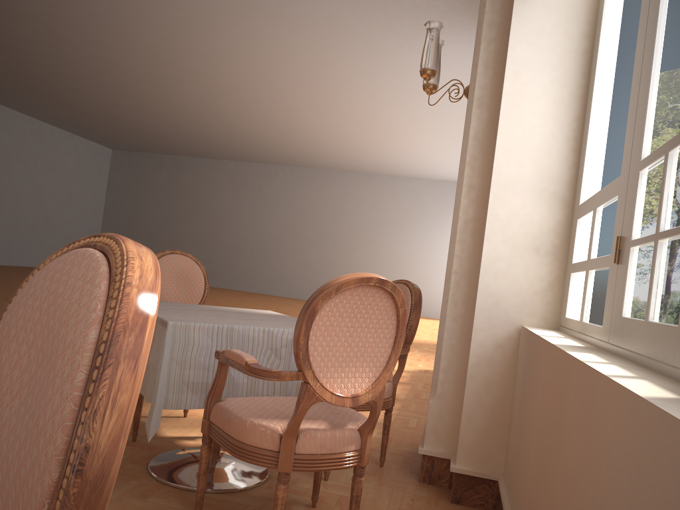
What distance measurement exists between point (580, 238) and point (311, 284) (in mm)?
15576

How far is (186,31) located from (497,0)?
6.49 meters

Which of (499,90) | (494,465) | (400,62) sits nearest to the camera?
(494,465)

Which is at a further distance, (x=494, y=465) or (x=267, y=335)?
(x=494, y=465)

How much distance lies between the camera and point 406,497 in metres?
2.54

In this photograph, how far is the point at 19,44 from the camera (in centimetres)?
978

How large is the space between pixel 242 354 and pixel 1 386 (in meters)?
1.11

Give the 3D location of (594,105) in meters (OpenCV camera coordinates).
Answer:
(1.02, -0.63, 2.36)

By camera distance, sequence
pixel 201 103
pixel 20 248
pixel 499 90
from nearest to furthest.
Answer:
pixel 499 90 < pixel 201 103 < pixel 20 248

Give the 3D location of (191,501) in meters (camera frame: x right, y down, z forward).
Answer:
(-0.56, 0.90, 2.21)

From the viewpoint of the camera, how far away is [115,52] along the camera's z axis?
9.51 metres

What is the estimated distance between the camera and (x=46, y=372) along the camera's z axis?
0.68 metres

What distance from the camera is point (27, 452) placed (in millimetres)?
657

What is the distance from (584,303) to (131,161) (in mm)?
19069

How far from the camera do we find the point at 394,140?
42.7 feet

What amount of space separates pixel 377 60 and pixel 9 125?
36.7 feet

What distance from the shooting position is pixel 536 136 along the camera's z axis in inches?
99.7

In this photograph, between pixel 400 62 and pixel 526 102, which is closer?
pixel 526 102

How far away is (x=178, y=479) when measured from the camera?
2.36m

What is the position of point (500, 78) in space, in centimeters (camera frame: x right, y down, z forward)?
(75, -86, 275)

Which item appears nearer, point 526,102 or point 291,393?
point 291,393

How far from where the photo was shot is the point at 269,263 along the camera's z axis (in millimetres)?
18042

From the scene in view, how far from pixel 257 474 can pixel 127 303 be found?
6.82 feet
